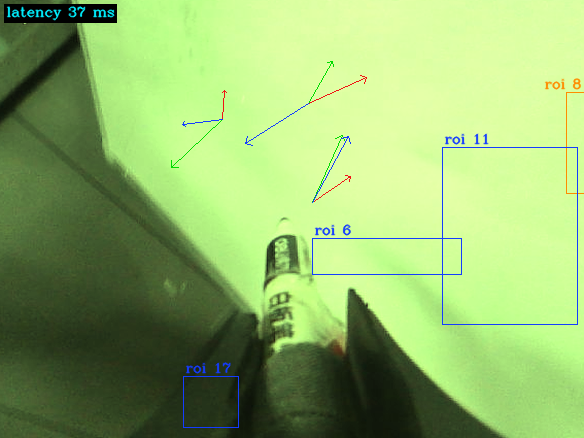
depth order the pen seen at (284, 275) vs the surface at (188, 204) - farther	The surface at (188, 204).
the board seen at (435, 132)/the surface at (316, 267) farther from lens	The surface at (316, 267).
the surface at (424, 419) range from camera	70 mm.
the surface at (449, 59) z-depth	223 mm.
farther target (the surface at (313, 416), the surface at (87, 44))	The surface at (87, 44).
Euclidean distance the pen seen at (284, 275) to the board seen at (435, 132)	144 mm.
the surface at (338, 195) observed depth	329 mm.
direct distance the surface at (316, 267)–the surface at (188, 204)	240 mm.
